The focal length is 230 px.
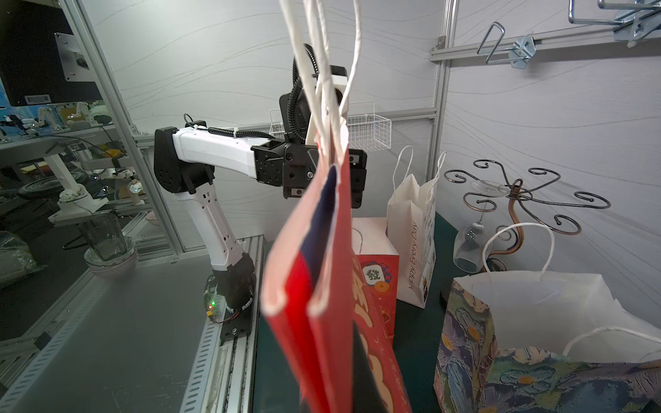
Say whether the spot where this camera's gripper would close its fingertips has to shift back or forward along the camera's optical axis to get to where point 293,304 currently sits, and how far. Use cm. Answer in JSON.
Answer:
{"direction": "back", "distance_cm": 4.2}

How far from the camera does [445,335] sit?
1.256 feet

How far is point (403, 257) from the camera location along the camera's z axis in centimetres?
60.6

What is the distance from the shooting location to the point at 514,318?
361 millimetres

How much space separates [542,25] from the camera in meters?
0.52

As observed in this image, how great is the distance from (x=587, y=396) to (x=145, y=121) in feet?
3.48

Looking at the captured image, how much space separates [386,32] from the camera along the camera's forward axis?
749mm

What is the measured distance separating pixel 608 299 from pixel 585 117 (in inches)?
14.07

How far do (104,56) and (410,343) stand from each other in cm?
103.1

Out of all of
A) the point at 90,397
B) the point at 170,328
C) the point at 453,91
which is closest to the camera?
the point at 90,397

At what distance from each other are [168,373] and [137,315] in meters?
0.23

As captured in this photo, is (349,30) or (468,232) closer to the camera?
(468,232)

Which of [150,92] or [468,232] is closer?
[468,232]

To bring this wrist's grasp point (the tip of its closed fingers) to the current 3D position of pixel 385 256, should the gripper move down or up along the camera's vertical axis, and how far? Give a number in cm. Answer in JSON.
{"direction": "down", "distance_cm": 3.8}

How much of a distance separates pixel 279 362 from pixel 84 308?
1.972 feet

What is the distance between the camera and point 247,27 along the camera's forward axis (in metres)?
0.66

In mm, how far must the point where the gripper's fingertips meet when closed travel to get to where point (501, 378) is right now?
302

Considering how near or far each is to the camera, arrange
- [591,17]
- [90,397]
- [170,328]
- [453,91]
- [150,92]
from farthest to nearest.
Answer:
[453,91], [150,92], [170,328], [90,397], [591,17]

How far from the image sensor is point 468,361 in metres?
0.34

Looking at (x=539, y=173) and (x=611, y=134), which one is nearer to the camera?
(x=611, y=134)

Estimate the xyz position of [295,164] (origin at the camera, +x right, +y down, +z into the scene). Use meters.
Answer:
(-0.063, -0.051, 0.345)

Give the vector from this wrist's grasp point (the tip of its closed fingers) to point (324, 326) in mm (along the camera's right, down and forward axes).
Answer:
(-4, -23, -41)

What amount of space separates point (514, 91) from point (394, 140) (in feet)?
1.28

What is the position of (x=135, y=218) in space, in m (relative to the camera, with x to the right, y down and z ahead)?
(-0.942, 0.072, 1.073)

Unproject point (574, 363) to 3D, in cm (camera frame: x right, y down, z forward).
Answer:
(25.8, 16.7, 25.5)

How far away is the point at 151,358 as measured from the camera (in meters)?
0.53

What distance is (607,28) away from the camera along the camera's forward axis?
0.40m
